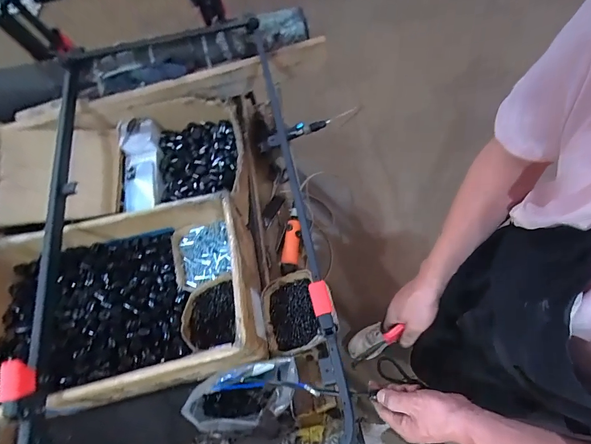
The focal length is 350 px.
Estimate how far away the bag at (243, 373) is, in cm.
68.1
